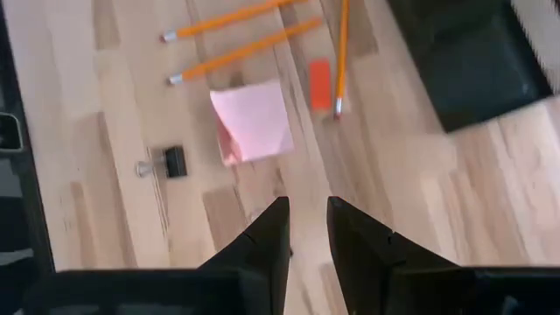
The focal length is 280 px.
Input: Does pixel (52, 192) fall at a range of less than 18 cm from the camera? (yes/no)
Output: No.
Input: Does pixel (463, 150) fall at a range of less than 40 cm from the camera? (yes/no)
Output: Yes.
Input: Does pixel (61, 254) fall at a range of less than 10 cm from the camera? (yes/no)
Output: No.
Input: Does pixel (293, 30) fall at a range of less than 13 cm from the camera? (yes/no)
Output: No.
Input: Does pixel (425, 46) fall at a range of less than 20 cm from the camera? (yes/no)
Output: No.
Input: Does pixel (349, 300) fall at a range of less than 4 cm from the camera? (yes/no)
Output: No.
